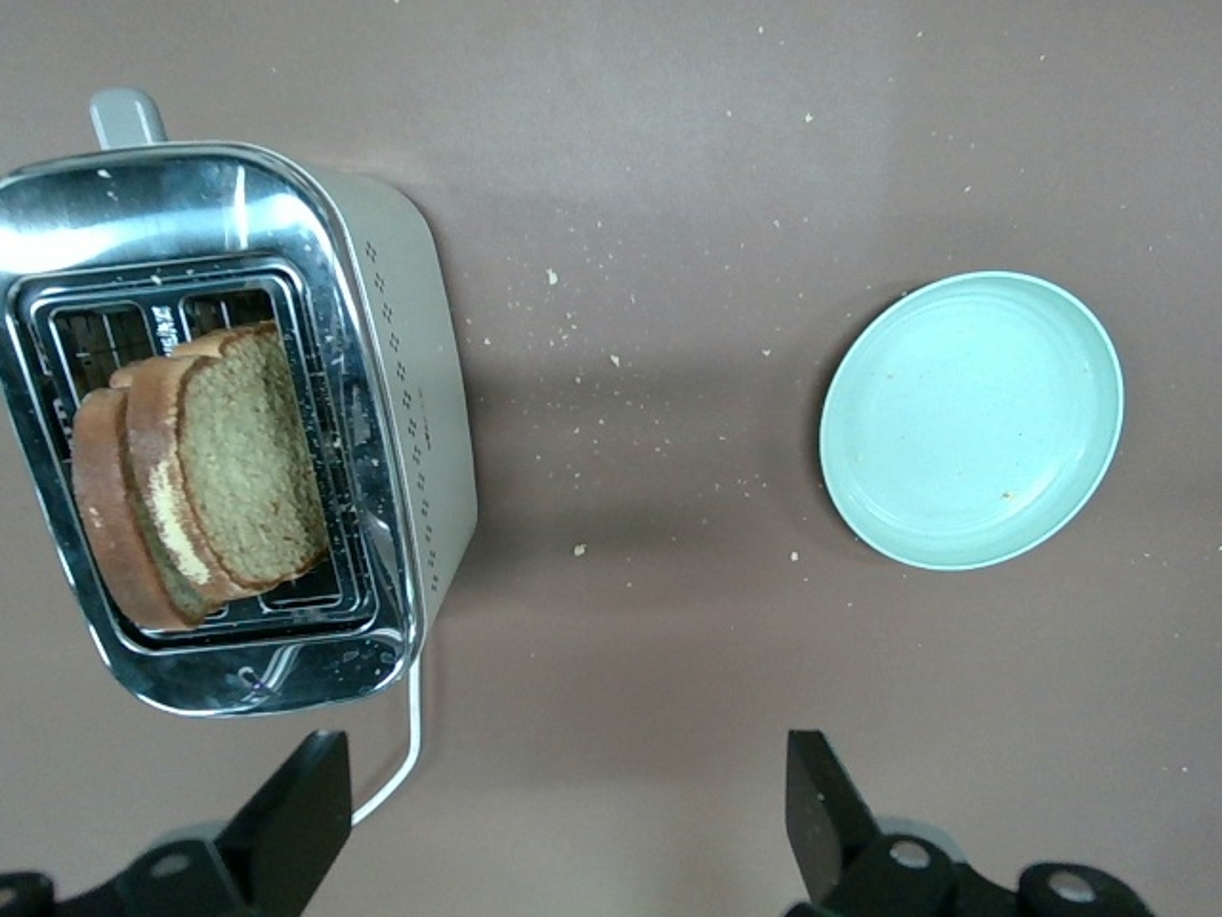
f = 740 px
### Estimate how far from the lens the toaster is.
In this image, the depth of the toaster is roughly 0.280m.

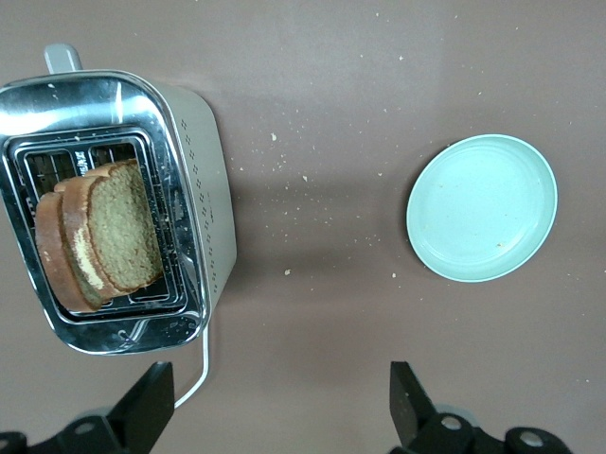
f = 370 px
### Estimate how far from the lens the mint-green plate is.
In this image, the depth of the mint-green plate is roughly 0.493m.

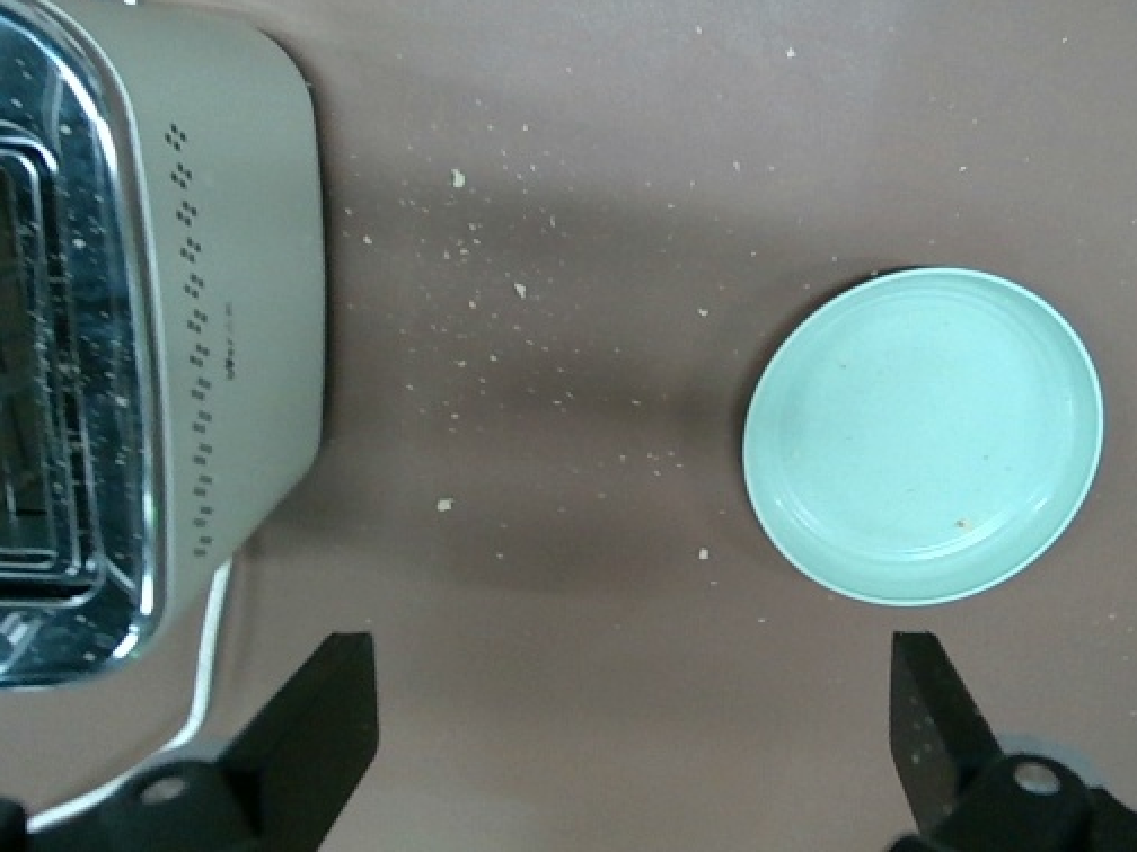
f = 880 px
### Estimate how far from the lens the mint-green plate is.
In this image, the depth of the mint-green plate is roughly 0.495m.

